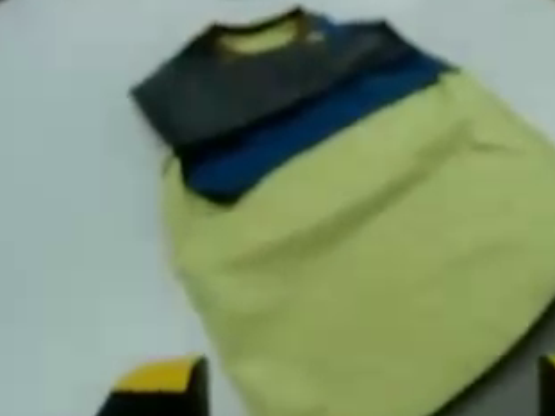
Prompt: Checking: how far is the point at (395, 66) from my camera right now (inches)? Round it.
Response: Somewhere near 15 inches.

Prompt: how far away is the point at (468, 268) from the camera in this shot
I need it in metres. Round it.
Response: I'd say 0.24 metres.

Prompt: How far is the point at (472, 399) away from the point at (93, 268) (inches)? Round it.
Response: Roughly 10 inches in a straight line.

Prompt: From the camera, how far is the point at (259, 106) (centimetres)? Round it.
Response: Depth: 33 centimetres.

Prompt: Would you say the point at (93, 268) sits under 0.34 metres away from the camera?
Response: Yes.

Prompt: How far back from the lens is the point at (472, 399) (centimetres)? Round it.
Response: 18 centimetres or so.

